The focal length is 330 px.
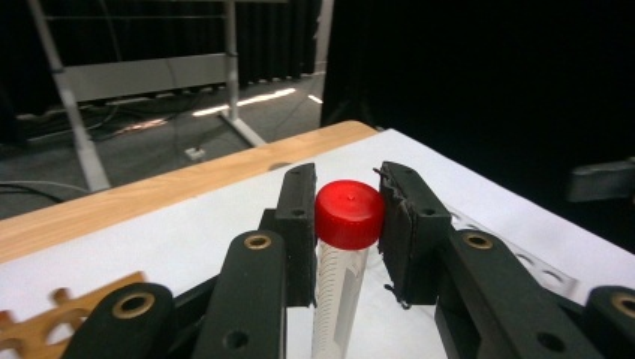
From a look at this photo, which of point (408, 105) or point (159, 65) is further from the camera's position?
point (159, 65)

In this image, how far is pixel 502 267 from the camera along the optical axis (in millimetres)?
61

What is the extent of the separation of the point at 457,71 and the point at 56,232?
1.115 meters

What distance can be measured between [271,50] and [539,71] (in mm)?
1840

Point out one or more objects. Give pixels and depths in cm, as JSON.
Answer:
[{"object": "red-capped tube", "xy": [340, 253], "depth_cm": 9.0}]

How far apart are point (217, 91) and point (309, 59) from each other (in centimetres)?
79.1

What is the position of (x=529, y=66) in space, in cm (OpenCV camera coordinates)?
(57.0, -30.6, 86.9)

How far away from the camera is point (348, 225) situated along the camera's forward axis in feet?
0.274

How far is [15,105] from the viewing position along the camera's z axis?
5.335 feet

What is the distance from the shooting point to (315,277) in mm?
89

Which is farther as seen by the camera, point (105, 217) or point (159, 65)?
point (159, 65)

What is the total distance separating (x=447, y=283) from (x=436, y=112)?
1224 millimetres

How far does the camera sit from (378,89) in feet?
4.800

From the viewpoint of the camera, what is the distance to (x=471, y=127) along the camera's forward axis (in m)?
1.078

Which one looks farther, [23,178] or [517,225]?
[23,178]

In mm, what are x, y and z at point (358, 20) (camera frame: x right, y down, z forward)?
(171, -667, 1351)

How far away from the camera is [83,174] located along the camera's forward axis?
139.2 cm

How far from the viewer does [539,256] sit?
39.3 centimetres
